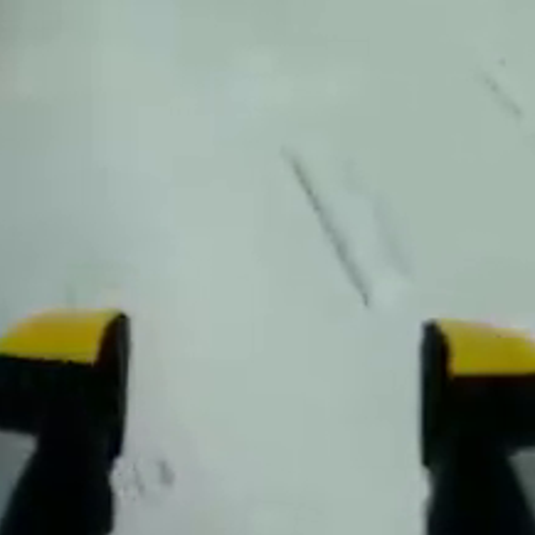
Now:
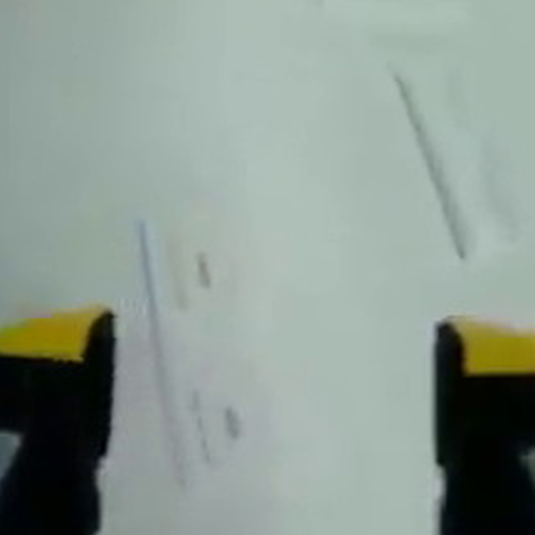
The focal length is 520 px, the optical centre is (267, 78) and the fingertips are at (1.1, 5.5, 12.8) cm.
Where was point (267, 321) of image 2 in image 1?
[187, 378]
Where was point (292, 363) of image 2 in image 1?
[215, 414]
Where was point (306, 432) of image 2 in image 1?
[240, 475]
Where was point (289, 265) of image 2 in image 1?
[202, 327]
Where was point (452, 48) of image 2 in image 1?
[344, 120]
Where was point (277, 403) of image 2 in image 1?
[205, 452]
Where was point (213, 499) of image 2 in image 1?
[160, 533]
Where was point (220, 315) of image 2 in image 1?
[143, 376]
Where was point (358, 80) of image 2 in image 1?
[254, 161]
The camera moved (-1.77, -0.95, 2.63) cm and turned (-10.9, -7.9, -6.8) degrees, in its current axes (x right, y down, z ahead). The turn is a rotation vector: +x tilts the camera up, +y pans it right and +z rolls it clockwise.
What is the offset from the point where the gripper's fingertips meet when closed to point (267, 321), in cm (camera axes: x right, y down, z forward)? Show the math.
Same point in image 1: (187, 378)
Lens distortion: too large to triangulate
Estimated depth: about 17.9 cm
Right of the camera: about 0.0 cm
Down from the camera: about 9.1 cm
Offset = (right, down, depth) - fingertips = (0.0, 9.1, 17.9) - (1.1, 5.5, 12.8) = (-1.1, 3.6, 5.1) cm
Between the fingers? no
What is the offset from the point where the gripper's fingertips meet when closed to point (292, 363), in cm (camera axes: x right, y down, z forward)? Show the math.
Same point in image 1: (215, 414)
Lens distortion: too large to triangulate
Estimated depth: about 17.2 cm
Right of the camera: about 0.9 cm
Down from the camera: about 10.6 cm
Offset = (right, down, depth) - fingertips = (0.9, 10.6, 17.2) - (1.1, 5.5, 12.8) = (-0.2, 5.1, 4.4) cm
Between the fingers? no
